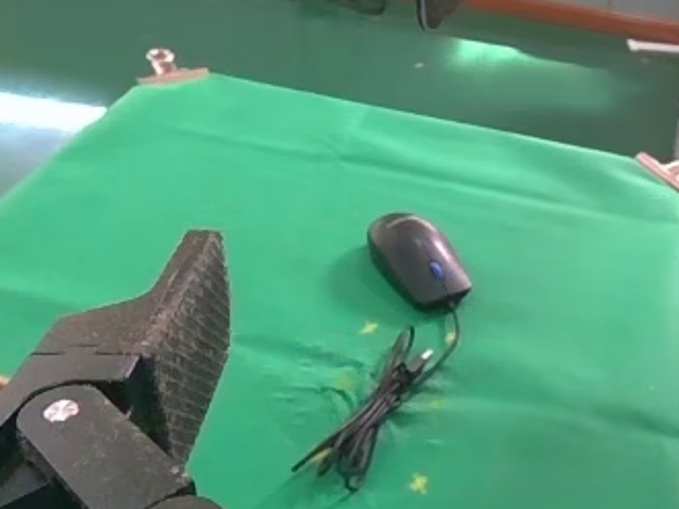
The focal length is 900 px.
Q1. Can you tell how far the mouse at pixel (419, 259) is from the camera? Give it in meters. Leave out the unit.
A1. 0.701

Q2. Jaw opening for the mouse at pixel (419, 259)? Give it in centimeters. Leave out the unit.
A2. 6.0

